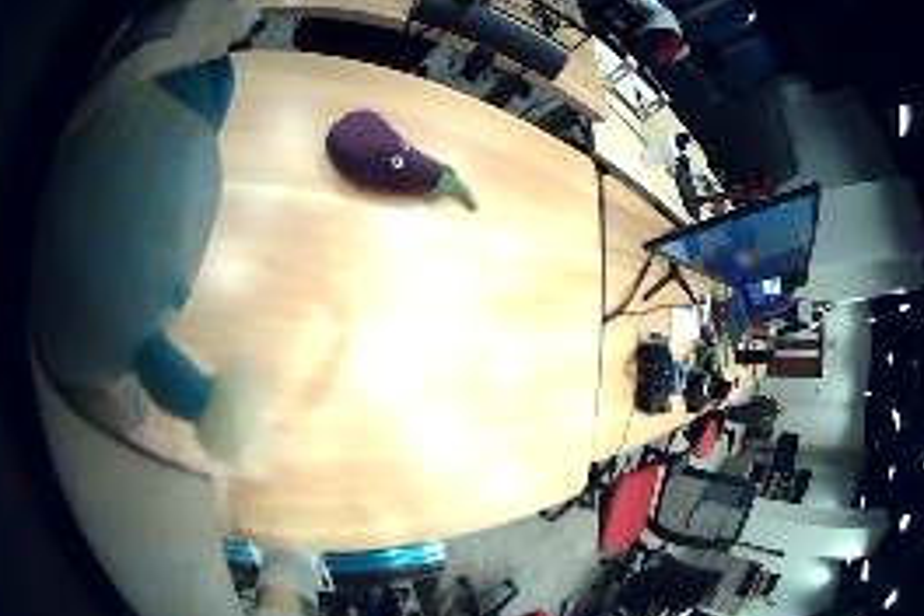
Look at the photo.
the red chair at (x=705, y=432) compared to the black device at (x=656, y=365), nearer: black device
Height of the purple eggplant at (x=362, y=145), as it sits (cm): 7
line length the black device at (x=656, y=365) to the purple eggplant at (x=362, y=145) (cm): 74
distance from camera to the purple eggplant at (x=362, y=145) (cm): 25
